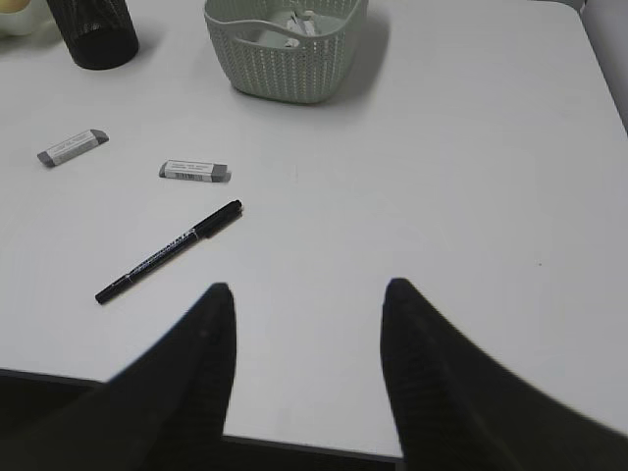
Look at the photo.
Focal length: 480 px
Measured left/right from the fingertips, the pen at (169, 251) sits 11.1 centimeters to the left.
In the photo, the basket at (286, 59) is found to the left of the gripper.
Along the tool axis, the pen at (169, 251) sits beyond the tool tip by 24.8 centimeters.
To line up on the basket at (286, 59), the camera view shows the gripper should go up.
